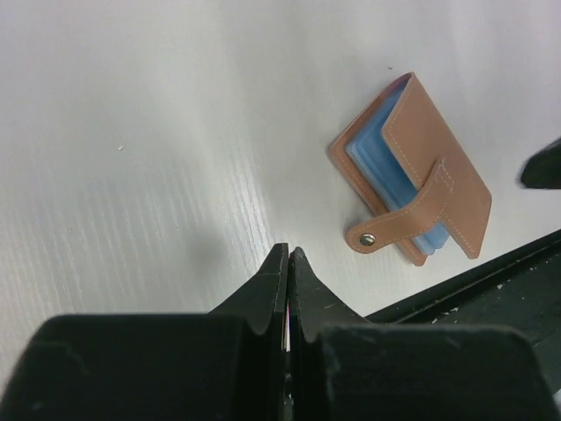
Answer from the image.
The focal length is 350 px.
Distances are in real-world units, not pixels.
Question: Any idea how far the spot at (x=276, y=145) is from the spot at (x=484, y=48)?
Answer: The distance is about 20.7 centimetres.

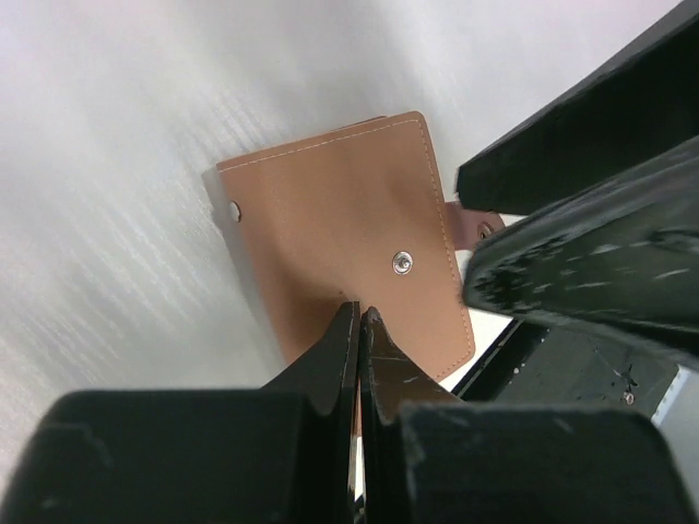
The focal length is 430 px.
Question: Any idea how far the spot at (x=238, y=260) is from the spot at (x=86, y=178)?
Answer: The distance is about 5.0 centimetres.

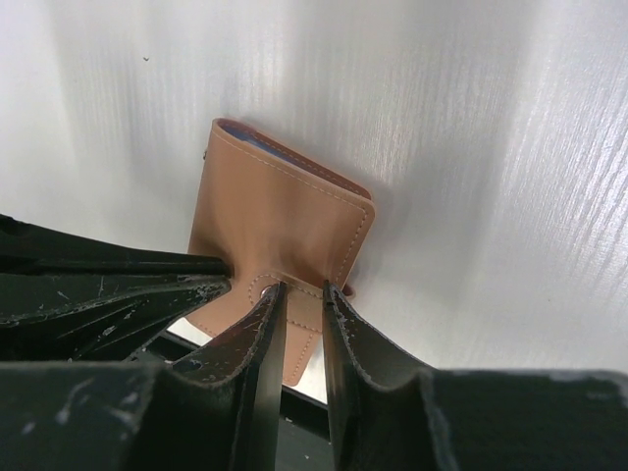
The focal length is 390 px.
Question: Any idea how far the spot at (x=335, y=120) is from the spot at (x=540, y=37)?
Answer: The distance is about 6.9 centimetres.

